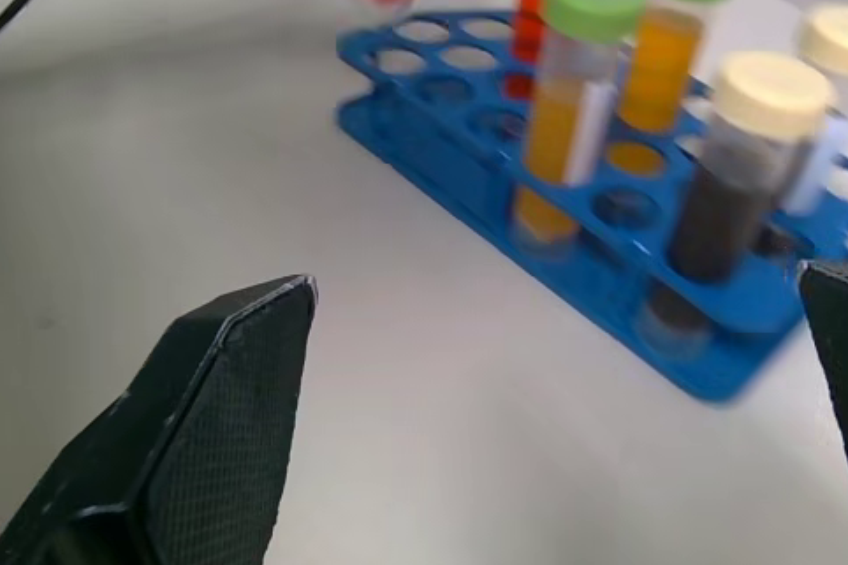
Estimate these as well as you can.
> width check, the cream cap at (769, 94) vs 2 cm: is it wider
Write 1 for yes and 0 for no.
1
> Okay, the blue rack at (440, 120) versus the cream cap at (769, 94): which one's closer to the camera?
the cream cap
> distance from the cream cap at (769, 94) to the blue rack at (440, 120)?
roughly 13.9 cm
